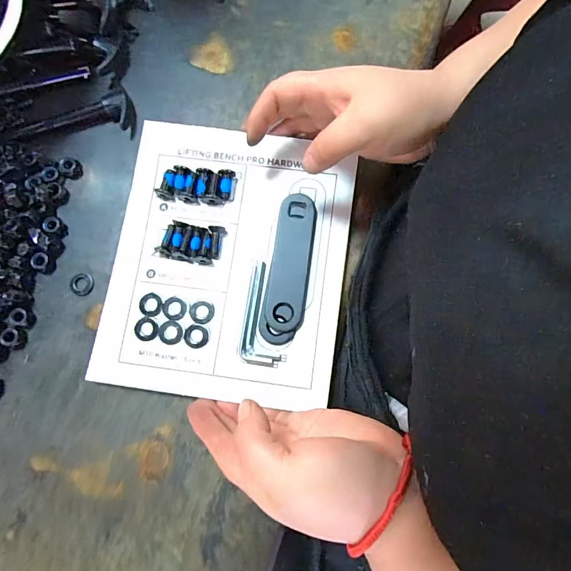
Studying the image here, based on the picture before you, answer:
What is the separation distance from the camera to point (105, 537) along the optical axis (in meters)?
0.290

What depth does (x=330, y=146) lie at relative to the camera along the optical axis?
0.818ft

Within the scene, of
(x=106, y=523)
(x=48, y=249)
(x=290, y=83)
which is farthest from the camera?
(x=48, y=249)

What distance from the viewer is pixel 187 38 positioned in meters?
0.372

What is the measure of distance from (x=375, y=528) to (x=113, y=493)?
0.695 feet

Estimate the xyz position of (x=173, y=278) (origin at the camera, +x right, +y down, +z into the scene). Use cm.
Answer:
(-9.2, -0.6, 31.6)

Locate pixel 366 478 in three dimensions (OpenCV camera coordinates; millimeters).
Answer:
(42, 100, 198)

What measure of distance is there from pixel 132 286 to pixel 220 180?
114 millimetres

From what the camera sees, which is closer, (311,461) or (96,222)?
(311,461)

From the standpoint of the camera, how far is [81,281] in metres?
0.329

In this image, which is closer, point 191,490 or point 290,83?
point 290,83

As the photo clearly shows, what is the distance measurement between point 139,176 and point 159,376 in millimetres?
173

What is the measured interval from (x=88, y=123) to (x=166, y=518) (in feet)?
1.136

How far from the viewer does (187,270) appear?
0.317 m

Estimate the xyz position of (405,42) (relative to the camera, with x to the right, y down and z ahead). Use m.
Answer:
(0.116, -0.235, 0.369)

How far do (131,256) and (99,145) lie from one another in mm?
115

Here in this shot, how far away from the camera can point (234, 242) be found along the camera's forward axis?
32.0 centimetres

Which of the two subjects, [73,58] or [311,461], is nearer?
[311,461]

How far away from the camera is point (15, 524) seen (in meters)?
0.288

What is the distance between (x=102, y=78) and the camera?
358mm

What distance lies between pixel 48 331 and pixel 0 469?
0.110 m

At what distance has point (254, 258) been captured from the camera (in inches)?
12.36

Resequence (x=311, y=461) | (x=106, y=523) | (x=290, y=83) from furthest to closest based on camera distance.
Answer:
(x=106, y=523)
(x=290, y=83)
(x=311, y=461)
